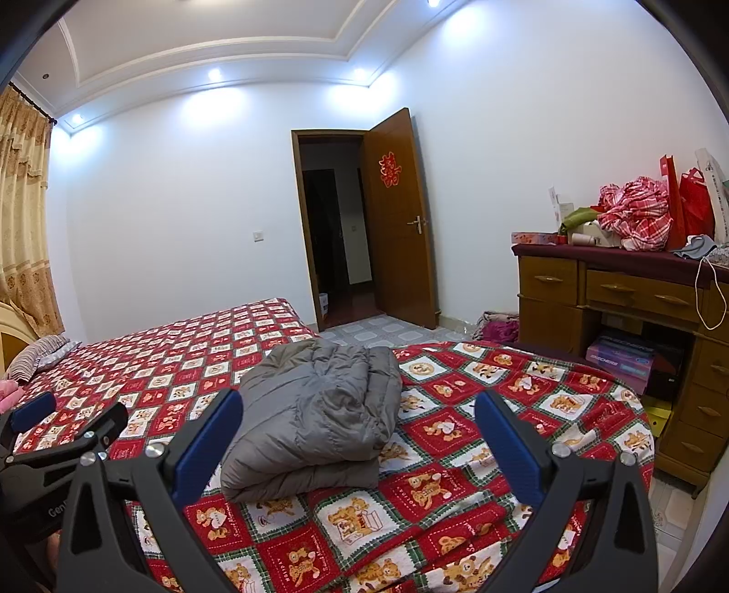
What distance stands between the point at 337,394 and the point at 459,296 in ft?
6.633

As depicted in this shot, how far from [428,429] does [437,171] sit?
2.091 m

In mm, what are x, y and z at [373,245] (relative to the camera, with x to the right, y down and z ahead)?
(203, -739, 3026)

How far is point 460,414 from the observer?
402 mm

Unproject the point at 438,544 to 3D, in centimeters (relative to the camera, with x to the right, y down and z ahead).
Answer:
(7.7, 21.7, 18.8)

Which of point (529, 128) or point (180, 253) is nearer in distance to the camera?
point (529, 128)

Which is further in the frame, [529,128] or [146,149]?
[146,149]

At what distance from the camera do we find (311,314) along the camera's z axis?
8.864ft

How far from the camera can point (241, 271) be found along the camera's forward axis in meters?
2.307

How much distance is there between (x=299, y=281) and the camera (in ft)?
8.452

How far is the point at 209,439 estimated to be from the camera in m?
0.085

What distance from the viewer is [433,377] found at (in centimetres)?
53.0

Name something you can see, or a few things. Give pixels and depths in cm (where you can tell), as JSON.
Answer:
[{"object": "grey padded jacket", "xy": [315, 406], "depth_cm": 30.8}, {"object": "bed", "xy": [524, 402], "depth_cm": 38.7}, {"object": "dresser", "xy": [606, 292]}]

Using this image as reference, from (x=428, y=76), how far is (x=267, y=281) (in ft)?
7.431

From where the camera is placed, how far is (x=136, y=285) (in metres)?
1.870

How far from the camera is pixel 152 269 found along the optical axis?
1.927 meters

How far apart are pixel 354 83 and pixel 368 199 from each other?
1.413 meters

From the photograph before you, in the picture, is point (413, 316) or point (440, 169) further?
point (413, 316)
